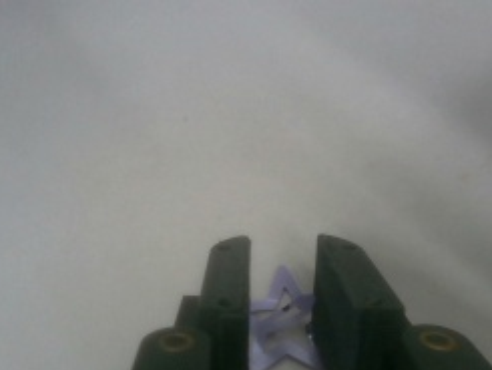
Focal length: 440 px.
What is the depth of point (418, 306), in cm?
11.2
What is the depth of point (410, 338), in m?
0.068
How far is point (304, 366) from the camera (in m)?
0.113
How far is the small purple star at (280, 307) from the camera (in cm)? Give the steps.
Physical span ≈ 2.5 cm
Edges: (278, 268), (284, 358)
Span in the image = sqrt((284 - 278)^2 + (358 - 268)^2) = 90 px
Distance from the camera = focal length * physical span / span in the image = 440 * 2.5 / 90 = 12.2 cm
